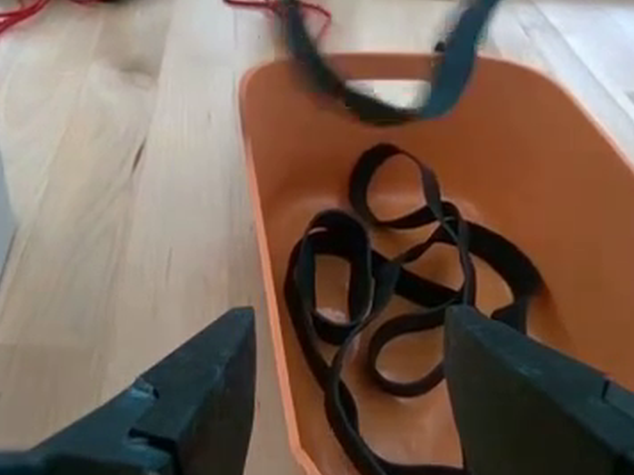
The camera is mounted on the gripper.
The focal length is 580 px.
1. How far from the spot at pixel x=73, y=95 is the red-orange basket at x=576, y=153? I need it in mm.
around 278 millimetres
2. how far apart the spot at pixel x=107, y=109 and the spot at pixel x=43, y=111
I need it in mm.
around 36 millimetres
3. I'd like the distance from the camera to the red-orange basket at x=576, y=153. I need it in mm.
around 250 millimetres
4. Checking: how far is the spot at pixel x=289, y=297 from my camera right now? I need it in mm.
around 247 millimetres
